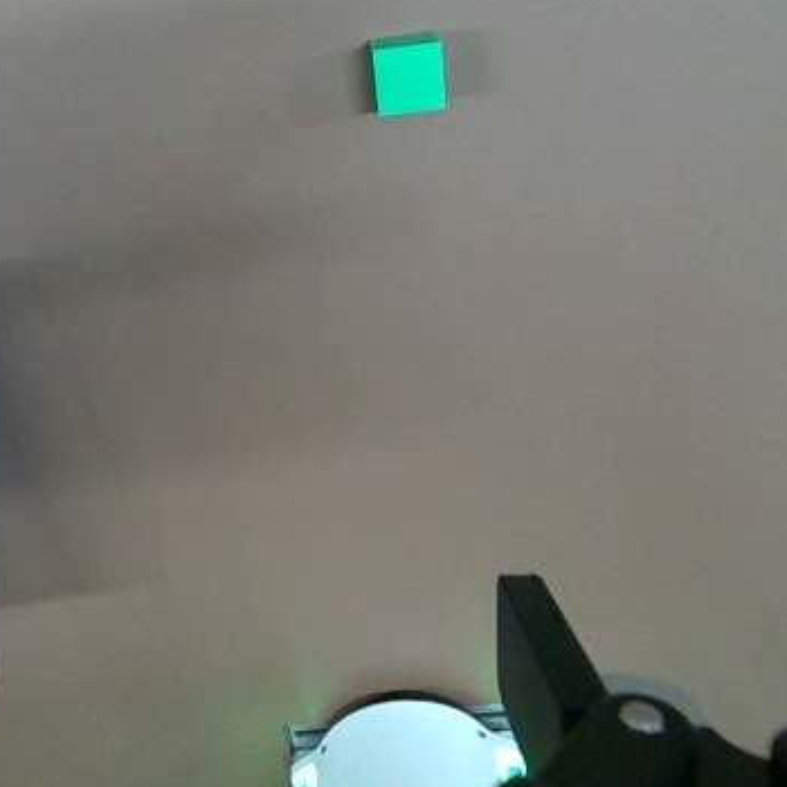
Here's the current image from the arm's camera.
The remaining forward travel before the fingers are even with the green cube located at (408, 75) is 30.2 cm.
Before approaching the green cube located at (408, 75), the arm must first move 6.9 cm right and 12.9 cm up.
